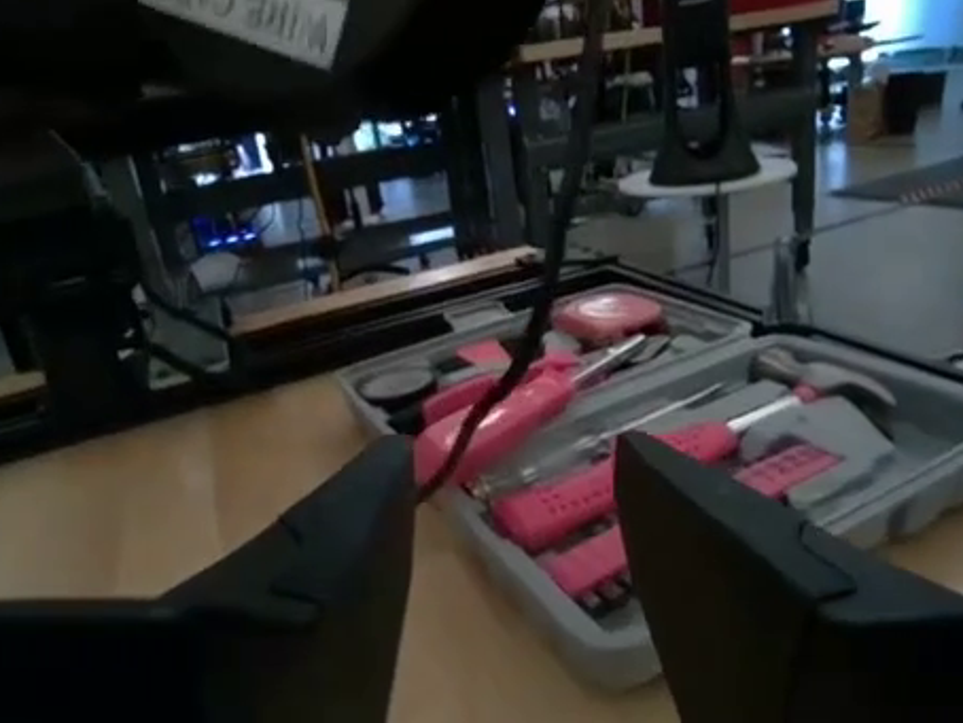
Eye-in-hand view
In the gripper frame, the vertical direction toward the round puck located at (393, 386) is down.
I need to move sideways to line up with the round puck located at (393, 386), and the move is 1.6 inches left.
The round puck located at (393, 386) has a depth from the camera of 14.6 inches.
